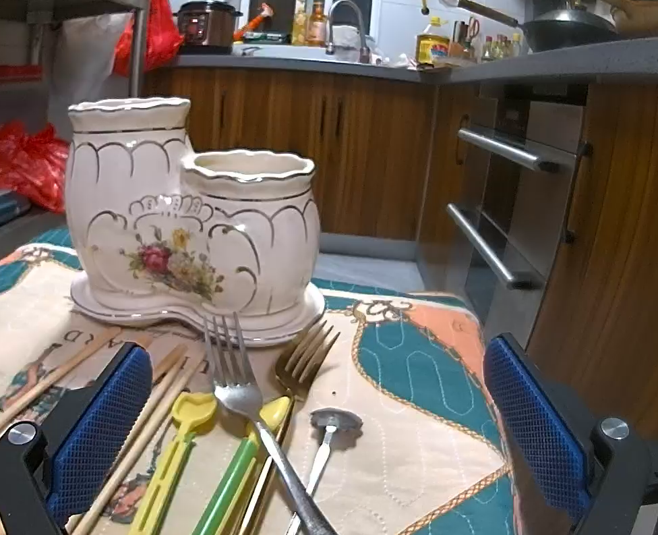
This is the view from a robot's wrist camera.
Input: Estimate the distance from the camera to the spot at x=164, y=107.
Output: Approximately 8.5 inches.
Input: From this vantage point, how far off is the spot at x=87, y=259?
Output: Approximately 9.1 inches.
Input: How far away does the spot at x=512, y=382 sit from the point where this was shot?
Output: Approximately 3.8 inches.
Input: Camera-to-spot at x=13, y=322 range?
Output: Approximately 9.4 inches.
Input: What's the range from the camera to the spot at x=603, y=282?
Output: Approximately 17.8 inches.
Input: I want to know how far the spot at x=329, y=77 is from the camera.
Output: Approximately 57.5 inches.
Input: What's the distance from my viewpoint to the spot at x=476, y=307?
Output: Approximately 36.9 inches.
